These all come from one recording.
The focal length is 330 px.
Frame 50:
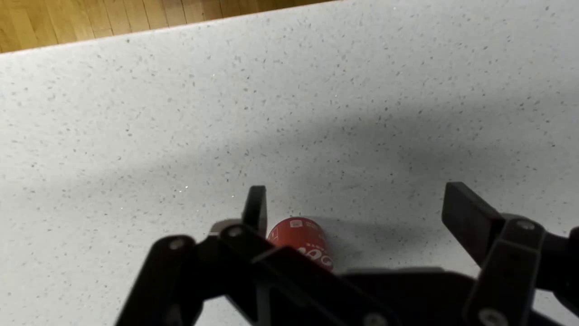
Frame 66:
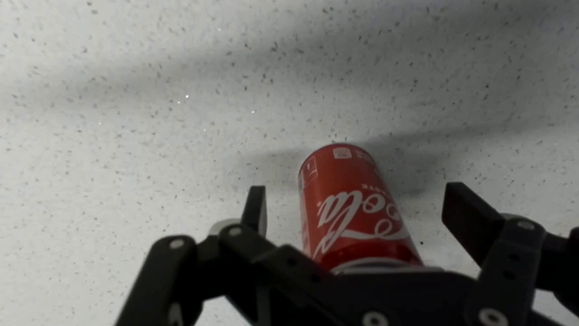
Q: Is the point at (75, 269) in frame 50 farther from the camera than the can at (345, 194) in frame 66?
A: Yes
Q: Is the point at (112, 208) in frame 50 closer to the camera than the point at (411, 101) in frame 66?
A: No
